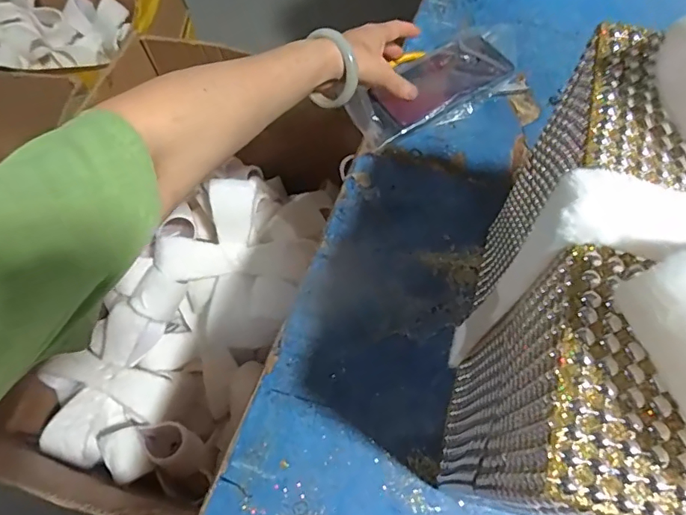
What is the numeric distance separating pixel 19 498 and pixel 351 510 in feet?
3.572

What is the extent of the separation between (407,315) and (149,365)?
601mm

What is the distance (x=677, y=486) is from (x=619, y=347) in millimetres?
55

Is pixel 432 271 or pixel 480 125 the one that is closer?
pixel 432 271

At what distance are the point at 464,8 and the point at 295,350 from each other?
52.8cm

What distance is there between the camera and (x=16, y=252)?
0.718 feet

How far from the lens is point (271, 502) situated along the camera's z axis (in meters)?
0.419

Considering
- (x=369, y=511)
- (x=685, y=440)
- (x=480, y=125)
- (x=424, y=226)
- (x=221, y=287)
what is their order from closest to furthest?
(x=685, y=440) < (x=369, y=511) < (x=424, y=226) < (x=480, y=125) < (x=221, y=287)

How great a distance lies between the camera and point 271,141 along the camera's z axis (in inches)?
43.55

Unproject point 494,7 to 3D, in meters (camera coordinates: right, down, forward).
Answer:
(0.210, -0.344, 0.686)

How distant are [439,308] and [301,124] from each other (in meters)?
0.714

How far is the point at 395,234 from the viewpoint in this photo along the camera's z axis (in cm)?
53.1

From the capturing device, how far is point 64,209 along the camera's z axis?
24.4 cm

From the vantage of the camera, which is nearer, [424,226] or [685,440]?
[685,440]

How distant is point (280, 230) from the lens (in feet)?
2.875

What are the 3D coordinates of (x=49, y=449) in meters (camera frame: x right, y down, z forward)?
(-0.468, 0.305, 0.791)

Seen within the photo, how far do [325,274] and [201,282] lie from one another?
0.411 m

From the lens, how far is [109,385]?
827mm

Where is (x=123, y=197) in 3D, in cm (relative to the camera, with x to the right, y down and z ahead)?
(-12.2, -3.4, 27.7)

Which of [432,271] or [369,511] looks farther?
[432,271]

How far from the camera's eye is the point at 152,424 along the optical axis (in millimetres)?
827

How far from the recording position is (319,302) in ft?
1.630

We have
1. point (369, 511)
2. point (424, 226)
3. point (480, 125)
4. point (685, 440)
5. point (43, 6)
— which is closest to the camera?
point (685, 440)
